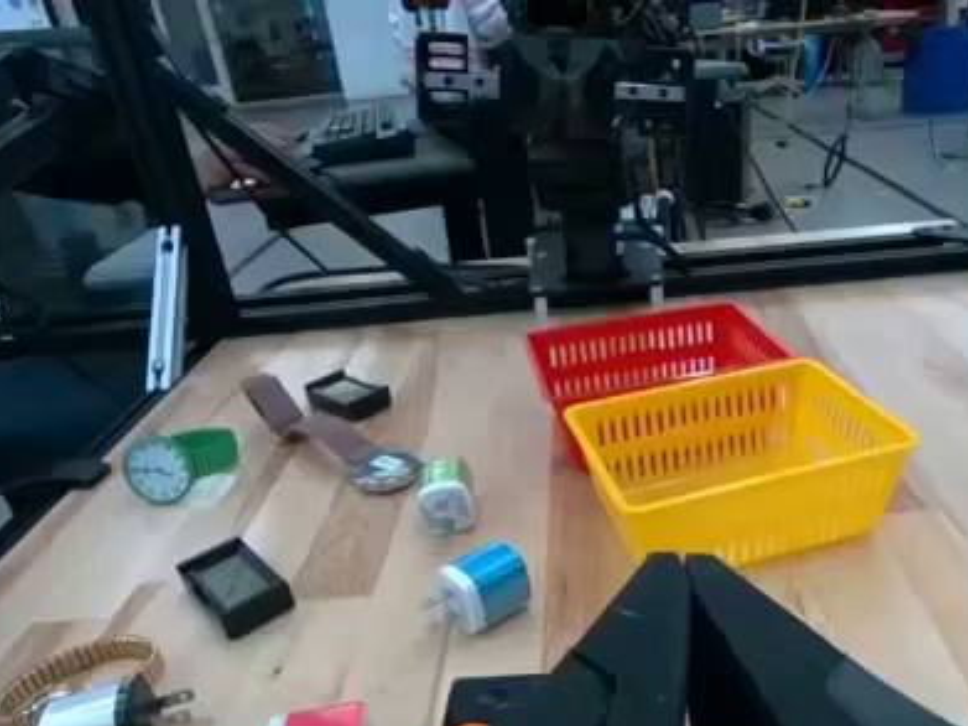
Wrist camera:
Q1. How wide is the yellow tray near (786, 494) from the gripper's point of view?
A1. Around 0.155 m.

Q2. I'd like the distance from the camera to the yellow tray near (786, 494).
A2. Around 0.368 m.

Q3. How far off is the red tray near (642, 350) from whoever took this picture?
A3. Around 0.566 m.

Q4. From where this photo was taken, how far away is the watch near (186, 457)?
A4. Around 0.497 m.

